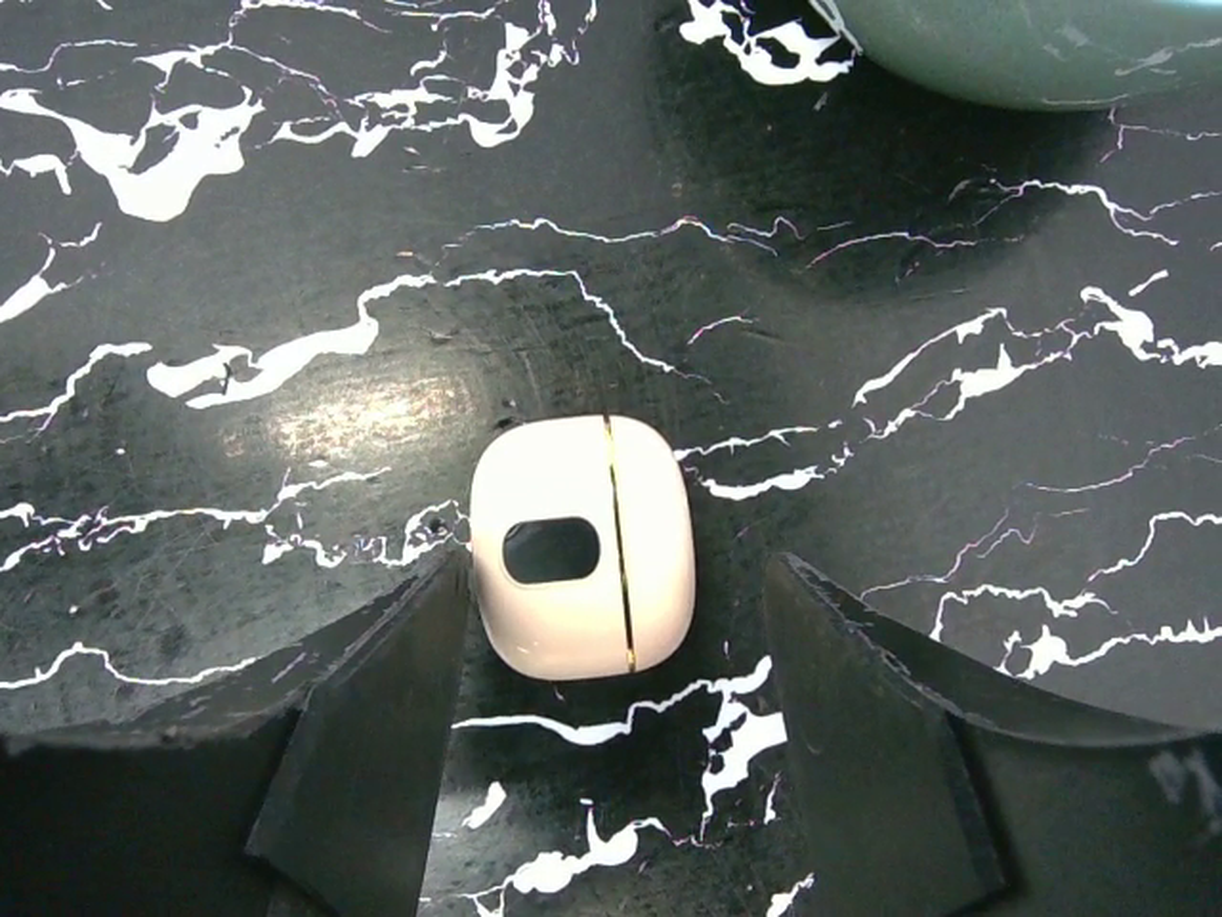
Input: What's the camera depth reading for the cream charging case in millimeters?
Output: Around 146 mm.
Input: Any idea how wide the cream charging case is in millimeters?
Output: Around 44 mm.
